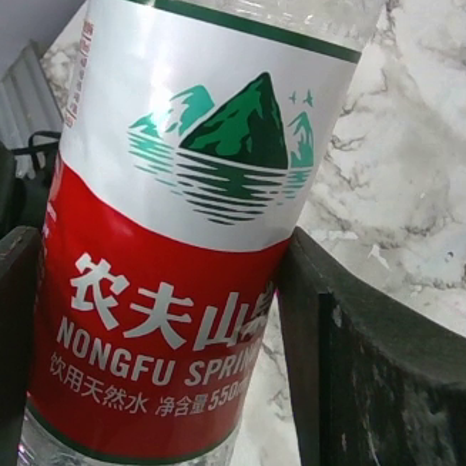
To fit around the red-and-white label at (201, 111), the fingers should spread five centimetres.
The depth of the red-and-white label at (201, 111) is eleven centimetres.
